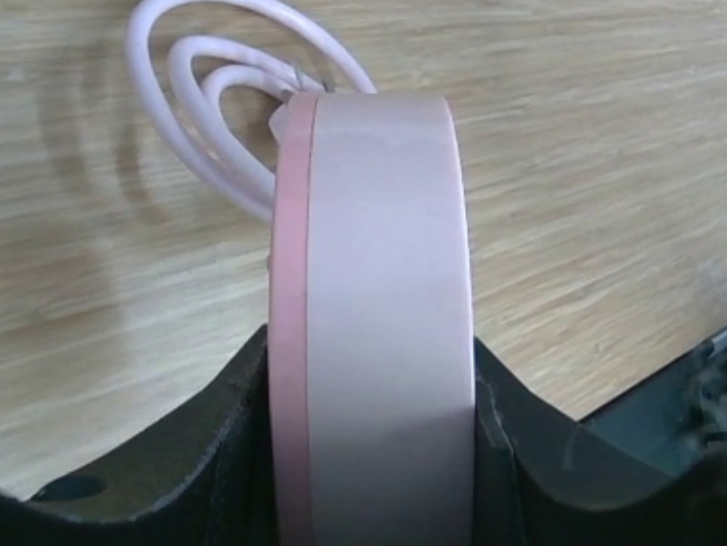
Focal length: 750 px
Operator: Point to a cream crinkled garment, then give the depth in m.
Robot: Not in this picture
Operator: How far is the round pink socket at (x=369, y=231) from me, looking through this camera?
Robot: 0.103 m
